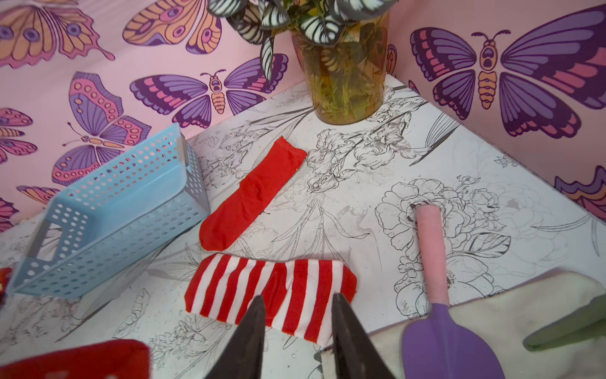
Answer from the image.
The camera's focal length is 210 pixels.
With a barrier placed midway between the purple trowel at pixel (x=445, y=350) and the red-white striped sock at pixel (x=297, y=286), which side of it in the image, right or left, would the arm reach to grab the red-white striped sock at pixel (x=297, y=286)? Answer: left
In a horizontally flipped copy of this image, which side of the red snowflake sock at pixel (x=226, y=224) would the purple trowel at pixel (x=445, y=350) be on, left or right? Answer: left
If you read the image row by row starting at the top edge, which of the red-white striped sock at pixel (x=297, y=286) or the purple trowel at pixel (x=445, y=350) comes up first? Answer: the red-white striped sock
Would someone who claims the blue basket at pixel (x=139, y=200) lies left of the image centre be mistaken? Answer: no
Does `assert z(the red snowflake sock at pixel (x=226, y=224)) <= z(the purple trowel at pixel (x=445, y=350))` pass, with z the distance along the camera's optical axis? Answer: no
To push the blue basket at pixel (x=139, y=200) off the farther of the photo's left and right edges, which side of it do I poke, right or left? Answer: left
